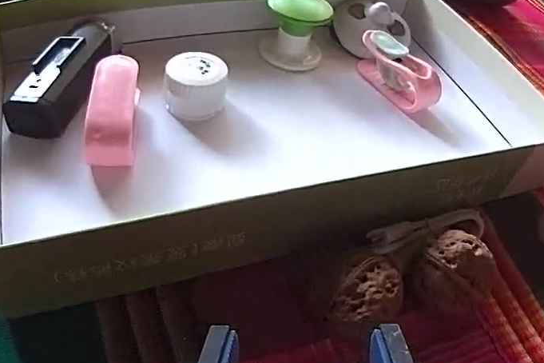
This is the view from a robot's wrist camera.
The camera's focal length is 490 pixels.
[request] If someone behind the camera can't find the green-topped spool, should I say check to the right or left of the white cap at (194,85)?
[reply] Right
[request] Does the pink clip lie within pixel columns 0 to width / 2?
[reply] Yes
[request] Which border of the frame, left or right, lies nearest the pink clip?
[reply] Left
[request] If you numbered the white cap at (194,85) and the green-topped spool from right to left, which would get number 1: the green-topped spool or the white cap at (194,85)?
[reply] The green-topped spool
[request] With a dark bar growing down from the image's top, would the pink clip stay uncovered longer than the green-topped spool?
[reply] Yes
